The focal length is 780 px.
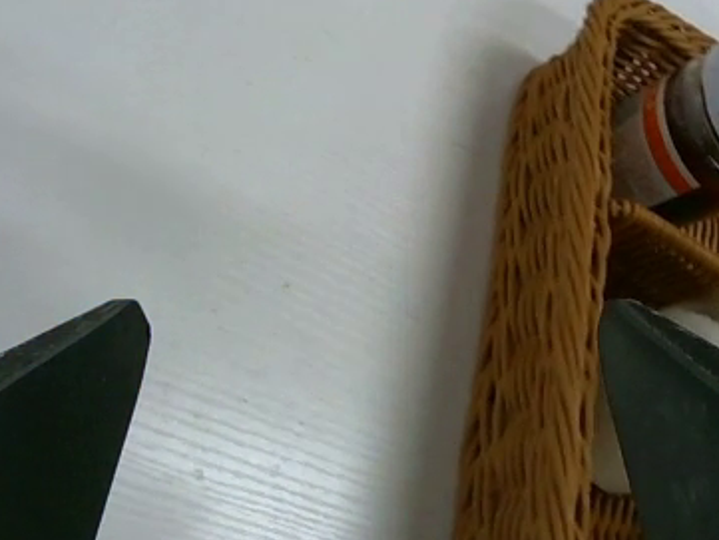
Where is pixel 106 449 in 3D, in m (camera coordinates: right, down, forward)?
(-0.043, 0.031, 0.136)

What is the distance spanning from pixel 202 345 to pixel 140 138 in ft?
0.241

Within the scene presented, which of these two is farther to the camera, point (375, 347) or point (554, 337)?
point (375, 347)

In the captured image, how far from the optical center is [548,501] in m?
0.222

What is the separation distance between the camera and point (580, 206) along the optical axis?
27.0 centimetres

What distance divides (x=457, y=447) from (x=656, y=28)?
0.686 ft

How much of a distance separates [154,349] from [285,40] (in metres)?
0.138

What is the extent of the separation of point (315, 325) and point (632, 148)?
0.146 metres

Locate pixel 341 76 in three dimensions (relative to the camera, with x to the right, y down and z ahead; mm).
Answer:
(-7, -80, 317)

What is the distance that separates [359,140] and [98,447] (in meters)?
0.201

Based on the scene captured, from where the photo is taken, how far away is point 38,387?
0.111 meters

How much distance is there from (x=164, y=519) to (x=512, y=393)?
121 mm

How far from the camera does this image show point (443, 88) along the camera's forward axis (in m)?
0.345

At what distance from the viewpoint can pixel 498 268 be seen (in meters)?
0.311

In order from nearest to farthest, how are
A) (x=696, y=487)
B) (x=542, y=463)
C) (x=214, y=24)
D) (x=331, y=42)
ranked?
(x=696, y=487) < (x=542, y=463) < (x=214, y=24) < (x=331, y=42)

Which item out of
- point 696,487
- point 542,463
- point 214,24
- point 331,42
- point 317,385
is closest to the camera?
point 696,487

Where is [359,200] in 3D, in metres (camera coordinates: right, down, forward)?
(0.000, -0.027, 0.300)

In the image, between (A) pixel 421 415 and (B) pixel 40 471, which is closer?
(B) pixel 40 471

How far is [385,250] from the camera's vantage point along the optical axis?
298 millimetres

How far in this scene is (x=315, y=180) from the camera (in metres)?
0.293

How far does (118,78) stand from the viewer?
0.873ft

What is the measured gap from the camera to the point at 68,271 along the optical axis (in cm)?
23.6
